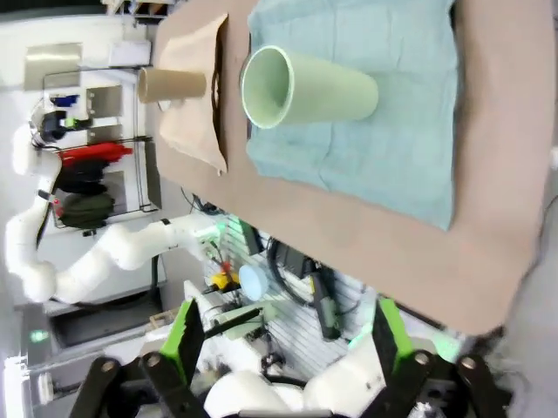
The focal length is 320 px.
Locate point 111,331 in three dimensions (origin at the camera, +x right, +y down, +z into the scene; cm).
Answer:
(-296.2, 198.4, 464.7)

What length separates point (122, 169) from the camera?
13.118ft

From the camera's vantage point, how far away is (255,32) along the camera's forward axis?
51.7 cm

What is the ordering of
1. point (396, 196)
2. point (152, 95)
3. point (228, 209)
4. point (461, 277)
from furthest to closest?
point (228, 209) → point (152, 95) → point (396, 196) → point (461, 277)

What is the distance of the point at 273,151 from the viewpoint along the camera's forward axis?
549mm

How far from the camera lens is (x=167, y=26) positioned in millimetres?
888

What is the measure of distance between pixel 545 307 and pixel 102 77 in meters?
4.712

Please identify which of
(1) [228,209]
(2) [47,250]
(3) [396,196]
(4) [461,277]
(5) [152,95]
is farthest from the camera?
(2) [47,250]

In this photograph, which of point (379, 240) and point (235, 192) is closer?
point (379, 240)

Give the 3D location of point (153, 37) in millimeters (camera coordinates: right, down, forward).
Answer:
(-1671, -2315, 3401)

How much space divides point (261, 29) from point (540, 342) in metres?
1.515

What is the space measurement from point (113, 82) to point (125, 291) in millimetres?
2933

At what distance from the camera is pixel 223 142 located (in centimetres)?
71.6

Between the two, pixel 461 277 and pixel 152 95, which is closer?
pixel 461 277

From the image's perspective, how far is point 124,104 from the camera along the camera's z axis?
12.161 ft

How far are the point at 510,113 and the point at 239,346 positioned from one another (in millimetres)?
1084

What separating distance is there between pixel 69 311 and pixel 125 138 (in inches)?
110.60

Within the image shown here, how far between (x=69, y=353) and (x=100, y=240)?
3259mm

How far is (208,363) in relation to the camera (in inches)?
54.67

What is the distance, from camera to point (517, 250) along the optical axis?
0.908 ft

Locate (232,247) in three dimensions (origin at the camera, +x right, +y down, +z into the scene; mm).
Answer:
(-177, 110, 1095)

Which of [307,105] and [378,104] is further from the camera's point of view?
[378,104]

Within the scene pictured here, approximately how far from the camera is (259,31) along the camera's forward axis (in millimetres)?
516
